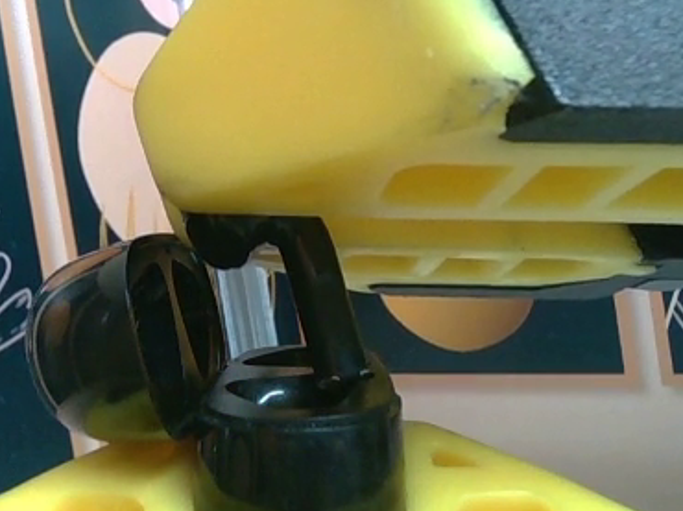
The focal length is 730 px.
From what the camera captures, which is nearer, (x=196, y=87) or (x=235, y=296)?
(x=196, y=87)

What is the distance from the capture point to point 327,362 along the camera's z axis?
78 millimetres

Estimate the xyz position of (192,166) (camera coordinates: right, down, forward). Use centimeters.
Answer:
(-1.5, -0.9, 7.1)

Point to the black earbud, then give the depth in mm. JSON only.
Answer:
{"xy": [312, 296], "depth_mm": 81}

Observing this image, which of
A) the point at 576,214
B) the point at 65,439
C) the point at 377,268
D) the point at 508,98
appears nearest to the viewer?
the point at 508,98

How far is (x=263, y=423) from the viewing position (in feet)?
0.217

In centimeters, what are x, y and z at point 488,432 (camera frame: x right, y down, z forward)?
(15.2, 18.4, 79.2)

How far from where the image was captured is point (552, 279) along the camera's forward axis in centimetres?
10.6

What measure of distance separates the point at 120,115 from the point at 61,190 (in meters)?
0.118

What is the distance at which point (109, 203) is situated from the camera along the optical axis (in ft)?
2.361

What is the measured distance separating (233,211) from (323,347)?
18 millimetres

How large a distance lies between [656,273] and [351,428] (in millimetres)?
59

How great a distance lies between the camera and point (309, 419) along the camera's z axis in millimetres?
67

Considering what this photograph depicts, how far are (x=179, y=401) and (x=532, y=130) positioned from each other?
0.044m

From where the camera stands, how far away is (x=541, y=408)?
2.503ft

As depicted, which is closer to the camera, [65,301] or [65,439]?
[65,301]

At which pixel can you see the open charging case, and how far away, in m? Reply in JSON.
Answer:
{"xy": [296, 486], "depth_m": 0.065}

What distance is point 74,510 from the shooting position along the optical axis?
71 millimetres

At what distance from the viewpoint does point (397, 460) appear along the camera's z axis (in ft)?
0.231
